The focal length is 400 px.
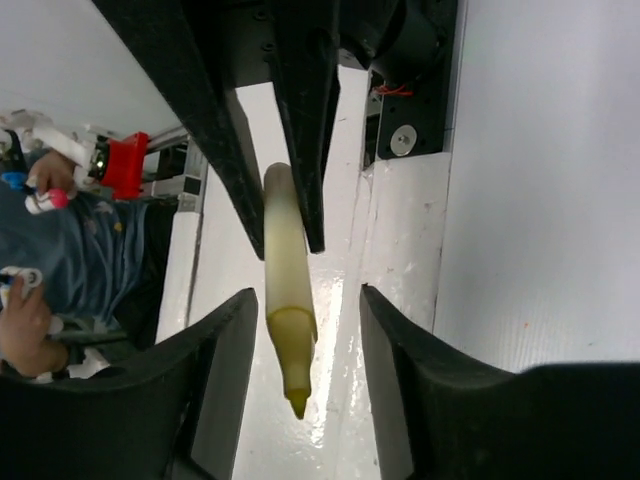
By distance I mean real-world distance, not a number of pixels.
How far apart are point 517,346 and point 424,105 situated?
222 millimetres

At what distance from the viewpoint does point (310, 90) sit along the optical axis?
12.0 cm

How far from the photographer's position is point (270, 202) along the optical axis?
0.478 feet

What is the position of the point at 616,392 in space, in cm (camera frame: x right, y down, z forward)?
(2.4, 1.2, 3.2)

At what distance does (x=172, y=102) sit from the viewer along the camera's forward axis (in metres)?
0.12

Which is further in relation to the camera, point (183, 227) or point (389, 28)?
point (183, 227)

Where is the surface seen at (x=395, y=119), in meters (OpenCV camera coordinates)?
(0.072, -0.121, 0.387)

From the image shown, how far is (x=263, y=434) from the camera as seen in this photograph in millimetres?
482

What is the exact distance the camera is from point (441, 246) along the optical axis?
1.107 ft

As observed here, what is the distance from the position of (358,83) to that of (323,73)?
355 mm

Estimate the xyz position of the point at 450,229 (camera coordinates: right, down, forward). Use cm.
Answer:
(10.9, -1.1, 33.4)

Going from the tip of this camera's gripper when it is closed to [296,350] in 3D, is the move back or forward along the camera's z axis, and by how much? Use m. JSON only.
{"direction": "back", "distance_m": 0.042}

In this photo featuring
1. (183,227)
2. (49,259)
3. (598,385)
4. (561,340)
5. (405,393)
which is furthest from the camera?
(49,259)

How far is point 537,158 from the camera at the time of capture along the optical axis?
0.29 metres

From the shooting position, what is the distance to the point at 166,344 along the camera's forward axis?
0.09 metres

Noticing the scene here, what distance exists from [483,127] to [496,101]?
0.86 inches

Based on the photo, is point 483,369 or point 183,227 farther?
point 183,227

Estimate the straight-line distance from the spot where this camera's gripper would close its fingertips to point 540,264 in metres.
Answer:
0.20

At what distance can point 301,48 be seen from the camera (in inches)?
4.41

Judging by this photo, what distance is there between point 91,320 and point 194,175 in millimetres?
647

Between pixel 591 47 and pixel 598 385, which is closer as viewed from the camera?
pixel 598 385

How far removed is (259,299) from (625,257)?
1.338ft

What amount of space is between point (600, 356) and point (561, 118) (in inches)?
6.43

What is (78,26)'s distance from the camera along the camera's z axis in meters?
1.24

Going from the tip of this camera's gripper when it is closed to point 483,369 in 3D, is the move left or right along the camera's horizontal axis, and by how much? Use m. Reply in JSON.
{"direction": "right", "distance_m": 0.036}

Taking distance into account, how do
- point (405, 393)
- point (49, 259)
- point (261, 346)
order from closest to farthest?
point (405, 393)
point (261, 346)
point (49, 259)

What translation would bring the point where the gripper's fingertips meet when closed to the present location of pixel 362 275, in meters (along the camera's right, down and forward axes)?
(0.046, 0.013, 0.250)
